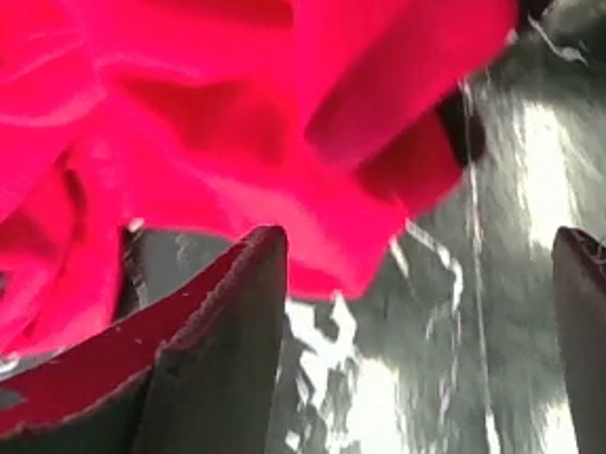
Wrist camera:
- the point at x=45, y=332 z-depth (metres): 0.287
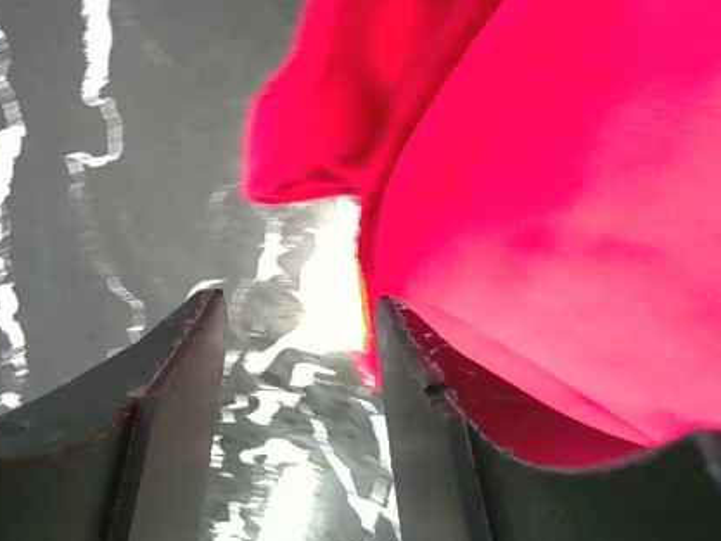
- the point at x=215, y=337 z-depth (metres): 0.125
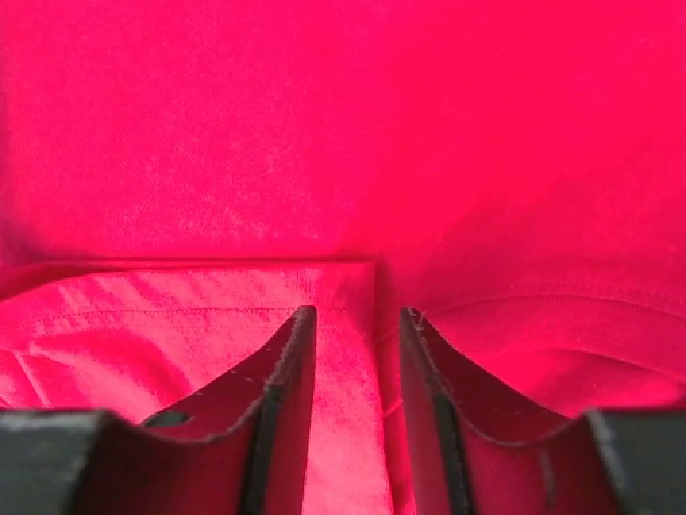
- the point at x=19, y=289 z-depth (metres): 0.196
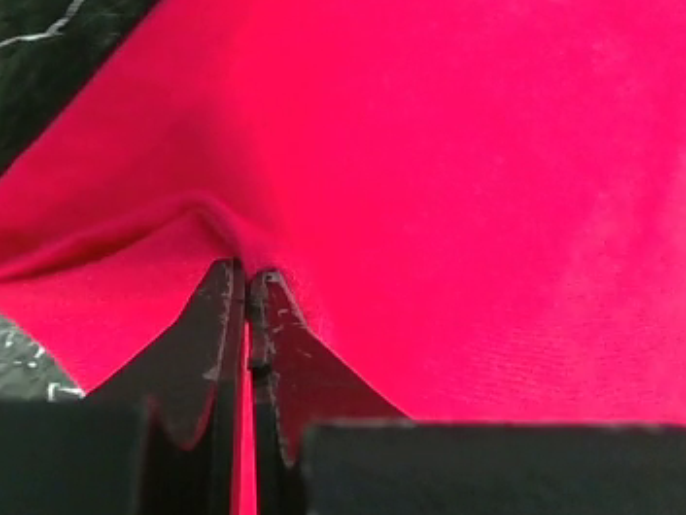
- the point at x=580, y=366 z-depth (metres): 0.265
